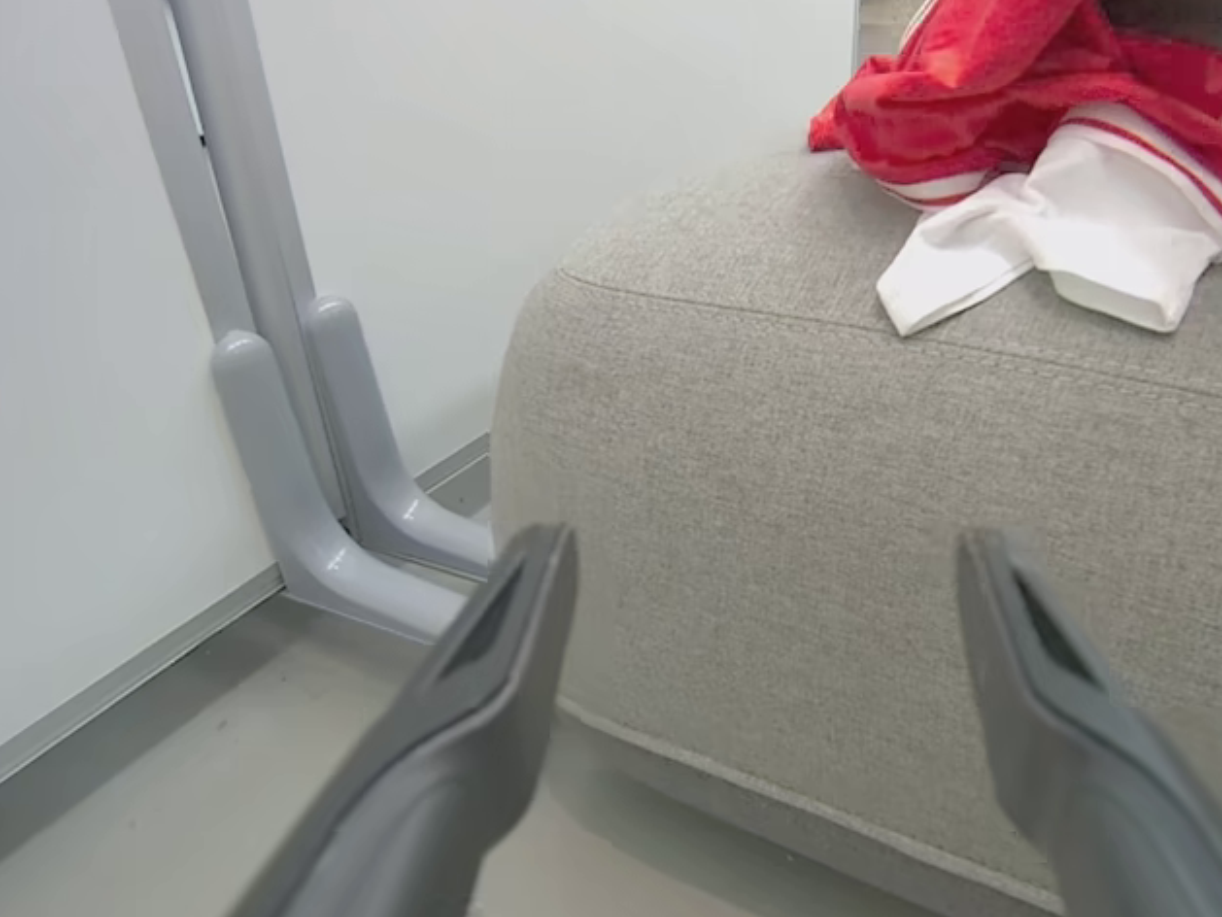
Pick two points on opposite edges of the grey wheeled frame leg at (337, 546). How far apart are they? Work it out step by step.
Physical size ≈ 18.1 cm
Opposite edges: (217, 389), (406, 636)
Size in pixels = sqrt((406 - 217)^2 + (636 - 389)^2) = 311 px
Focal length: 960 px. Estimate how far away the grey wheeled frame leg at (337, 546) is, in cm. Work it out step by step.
Distance = focal length * physical size / size in pixels = 960 * 18.1 / 311 = 55.9 cm
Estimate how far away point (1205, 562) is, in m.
0.281
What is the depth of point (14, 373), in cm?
44.7
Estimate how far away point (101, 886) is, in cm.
49.6
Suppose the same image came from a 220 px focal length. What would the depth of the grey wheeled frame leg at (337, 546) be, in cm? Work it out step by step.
Distance = focal length * physical size / size in pixels = 220 * 18.1 / 311 = 12.8 cm
